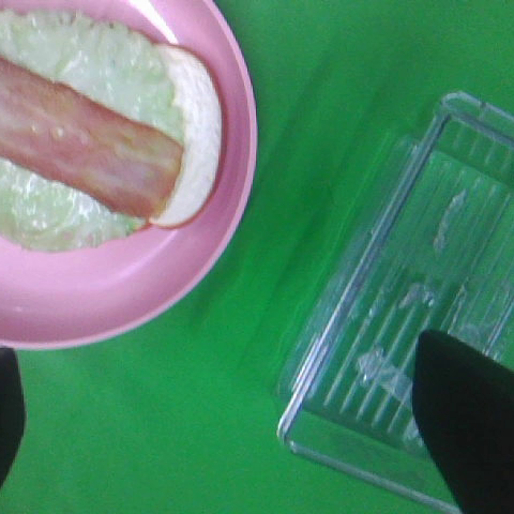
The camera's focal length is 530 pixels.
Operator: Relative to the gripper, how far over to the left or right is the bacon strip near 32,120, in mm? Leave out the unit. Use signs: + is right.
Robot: -81
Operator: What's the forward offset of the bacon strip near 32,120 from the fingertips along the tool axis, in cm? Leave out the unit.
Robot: 15.8
